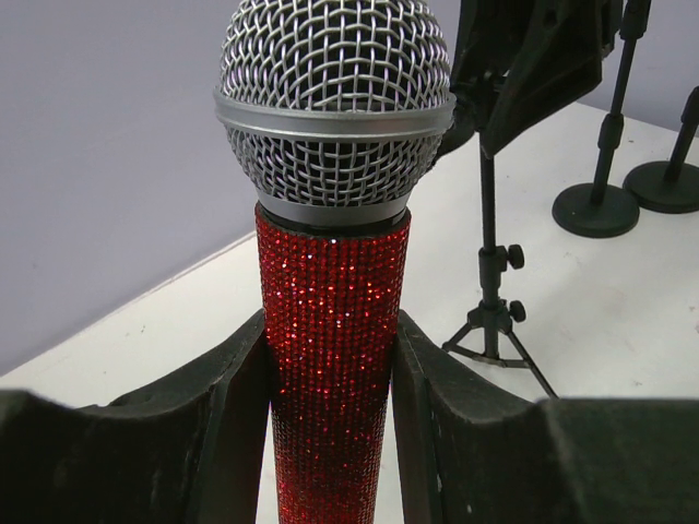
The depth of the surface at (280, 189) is 9.3 cm.
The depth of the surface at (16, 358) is 64.7 cm.
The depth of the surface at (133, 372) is 58.5 cm.
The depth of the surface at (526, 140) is 77.4 cm.
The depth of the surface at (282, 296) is 10.8 cm.
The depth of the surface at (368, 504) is 14.5 cm.
